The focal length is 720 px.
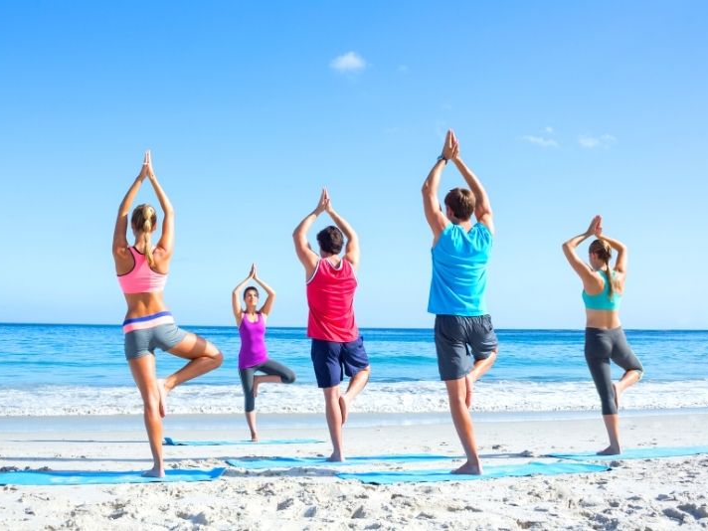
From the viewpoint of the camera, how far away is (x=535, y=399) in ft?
47.6

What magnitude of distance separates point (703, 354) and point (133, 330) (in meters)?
35.1

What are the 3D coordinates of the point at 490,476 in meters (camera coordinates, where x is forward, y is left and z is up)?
(5.09, -0.96, -1.49)

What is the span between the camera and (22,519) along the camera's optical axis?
3868mm

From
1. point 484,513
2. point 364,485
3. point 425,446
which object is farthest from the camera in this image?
point 425,446

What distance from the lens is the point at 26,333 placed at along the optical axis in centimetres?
5527

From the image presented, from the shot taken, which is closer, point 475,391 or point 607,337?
point 607,337

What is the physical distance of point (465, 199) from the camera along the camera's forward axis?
16.9 ft

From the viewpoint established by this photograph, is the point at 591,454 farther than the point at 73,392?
No

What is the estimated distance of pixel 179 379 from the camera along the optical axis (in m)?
5.09

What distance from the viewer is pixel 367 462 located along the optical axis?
5.86 m

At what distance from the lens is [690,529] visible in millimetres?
3721

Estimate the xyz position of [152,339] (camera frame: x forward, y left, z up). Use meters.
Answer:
(4.90, 1.38, -0.51)

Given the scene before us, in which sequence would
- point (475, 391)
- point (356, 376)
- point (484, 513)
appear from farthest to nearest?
point (475, 391) → point (356, 376) → point (484, 513)

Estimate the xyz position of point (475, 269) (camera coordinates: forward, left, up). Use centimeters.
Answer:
(514, -87, -3)

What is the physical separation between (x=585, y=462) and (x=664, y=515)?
1.88 meters

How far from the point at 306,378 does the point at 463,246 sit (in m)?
14.1

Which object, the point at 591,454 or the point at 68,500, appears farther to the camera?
the point at 591,454

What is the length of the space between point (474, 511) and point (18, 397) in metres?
12.1

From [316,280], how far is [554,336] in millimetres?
59291

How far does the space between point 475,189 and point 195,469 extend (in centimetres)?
298

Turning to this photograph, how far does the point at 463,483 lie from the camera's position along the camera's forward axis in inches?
191

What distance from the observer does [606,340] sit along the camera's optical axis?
20.5 feet
